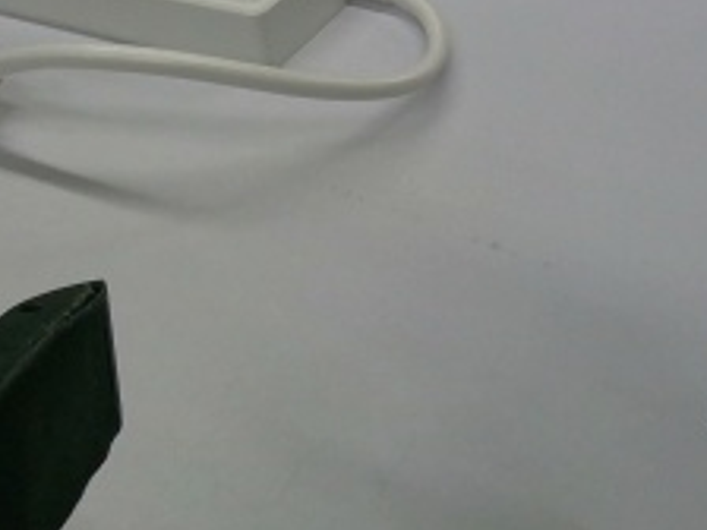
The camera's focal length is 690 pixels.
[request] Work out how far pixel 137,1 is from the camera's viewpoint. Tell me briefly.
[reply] 26.2 cm, roughly.
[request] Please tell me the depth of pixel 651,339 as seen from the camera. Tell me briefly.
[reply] About 16.2 cm from the camera.
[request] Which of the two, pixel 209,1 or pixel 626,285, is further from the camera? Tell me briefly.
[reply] Pixel 209,1.
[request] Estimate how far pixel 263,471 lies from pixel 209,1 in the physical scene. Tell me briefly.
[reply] 17.4 cm
